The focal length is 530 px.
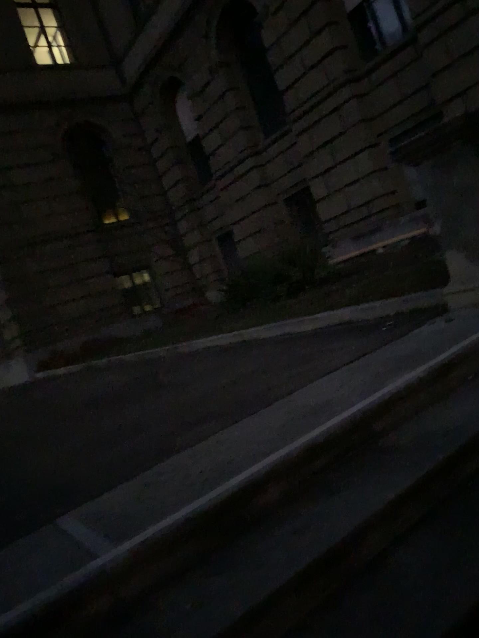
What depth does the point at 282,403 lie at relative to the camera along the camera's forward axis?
249 cm

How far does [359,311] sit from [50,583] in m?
3.29

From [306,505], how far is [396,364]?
1.03 metres

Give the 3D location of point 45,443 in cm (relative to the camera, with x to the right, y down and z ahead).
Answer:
(-143, 97, 390)

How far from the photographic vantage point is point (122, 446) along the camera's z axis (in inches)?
114

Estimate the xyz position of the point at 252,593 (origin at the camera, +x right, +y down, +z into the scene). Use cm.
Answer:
(3, 71, 133)

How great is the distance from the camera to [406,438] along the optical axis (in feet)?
6.42

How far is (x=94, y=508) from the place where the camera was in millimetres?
1941

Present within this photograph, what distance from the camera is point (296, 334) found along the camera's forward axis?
4680 mm

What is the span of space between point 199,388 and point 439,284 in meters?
1.91

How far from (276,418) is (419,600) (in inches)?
41.0

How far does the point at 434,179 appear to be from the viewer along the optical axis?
3150mm

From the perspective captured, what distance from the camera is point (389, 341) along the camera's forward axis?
3088 millimetres

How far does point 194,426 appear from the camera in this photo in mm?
2748

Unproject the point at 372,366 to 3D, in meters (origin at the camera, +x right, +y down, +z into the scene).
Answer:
(0.66, 0.27, 2.61)

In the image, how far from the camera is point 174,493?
1809 millimetres
